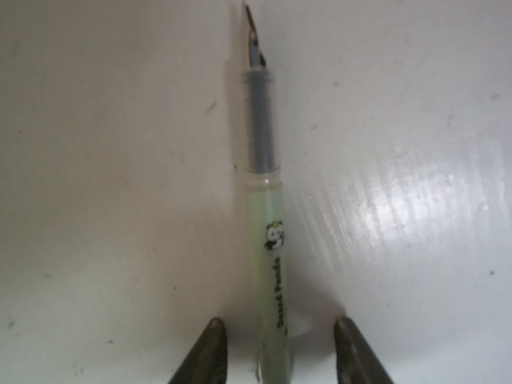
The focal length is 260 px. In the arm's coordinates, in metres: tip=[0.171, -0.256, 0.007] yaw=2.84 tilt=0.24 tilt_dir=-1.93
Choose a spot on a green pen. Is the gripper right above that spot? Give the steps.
Green pen: at (264, 203)
Where the gripper would land: (280, 336)
Offset right in the image ≈ -0.004 m
Offset up in the image ≈ 0.048 m
Image right, in the arm's axes = (cos(yaw), sin(yaw)) = (cos(2.84), sin(2.84)) = (-0.955, 0.297)
Image up, in the arm's axes = (-sin(yaw), cos(yaw)) = (-0.297, -0.955)
Move = offset right * image right + offset up * image up = -0.004 * (-0.955, 0.297) + 0.048 * (-0.297, -0.955) = (-0.010, -0.047) m
Goal = tip + move = (0.171, -0.256) + (-0.010, -0.047) = (0.161, -0.303) m
Length of the move = sqrt((-0.010)^2 + (-0.047)^2) = 0.048 m
Lined up (within 0.02 m)? 0.048 >= 0.02, so no
